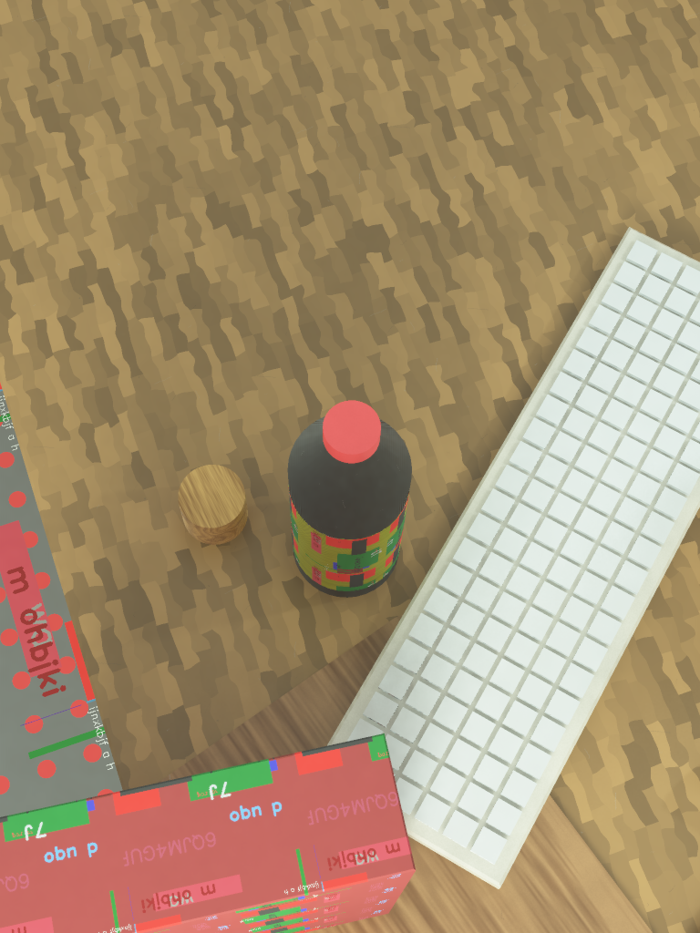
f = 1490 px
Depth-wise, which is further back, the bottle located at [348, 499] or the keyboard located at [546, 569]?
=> The keyboard
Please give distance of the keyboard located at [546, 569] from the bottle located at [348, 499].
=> 19 centimetres
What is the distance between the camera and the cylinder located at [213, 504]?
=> 93 centimetres
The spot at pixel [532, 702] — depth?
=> 91 centimetres
